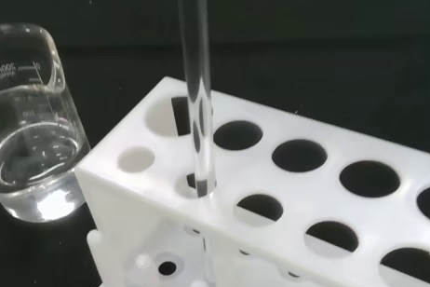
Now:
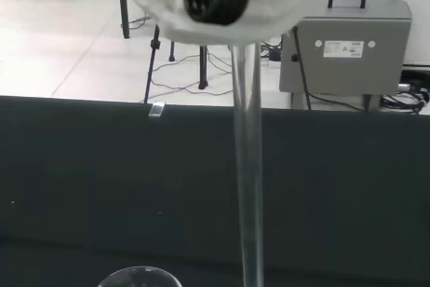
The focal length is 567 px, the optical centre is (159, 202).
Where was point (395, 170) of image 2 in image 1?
out of view
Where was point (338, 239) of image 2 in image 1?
[311, 2]
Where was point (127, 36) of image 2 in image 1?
out of view
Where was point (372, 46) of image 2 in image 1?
out of view
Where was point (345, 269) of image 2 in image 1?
[316, 34]
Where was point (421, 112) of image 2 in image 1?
out of view
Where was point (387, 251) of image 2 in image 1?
[374, 7]
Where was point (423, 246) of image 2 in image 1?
out of view
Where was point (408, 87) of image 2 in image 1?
out of view
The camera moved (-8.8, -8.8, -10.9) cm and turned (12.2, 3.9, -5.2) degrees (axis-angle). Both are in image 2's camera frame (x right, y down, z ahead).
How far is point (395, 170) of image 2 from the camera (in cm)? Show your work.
In image 1: out of view, so can't triangulate
Depth by eye: about 69.3 cm
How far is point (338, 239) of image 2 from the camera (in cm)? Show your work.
In image 1: (311, 2)
Lens distortion: small
Corrected for the turn = (311, 2) rotated by (-12.2, -3.9, 5.2) degrees = (275, 144)
Parallax in y = 144 - 239 = -95 px
Pixels from centre = 144 - 202 = -58 px
Depth = (focal length * move down - pixels from centre * move ahead) / parallax = (567 * (-8.8) - (-58) * (-10.9)) / (-95) = (-4989.6 - 632.2) / (-95) = -5621.8 / (-95) = 59.2 cm
